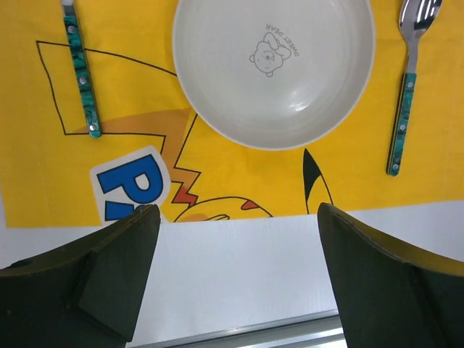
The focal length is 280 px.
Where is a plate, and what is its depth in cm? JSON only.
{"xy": [272, 72], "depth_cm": 29.7}
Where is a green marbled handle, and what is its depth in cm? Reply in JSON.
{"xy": [404, 103], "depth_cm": 31.3}
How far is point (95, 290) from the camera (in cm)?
8.5
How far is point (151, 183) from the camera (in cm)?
31.3
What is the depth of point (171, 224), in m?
0.325
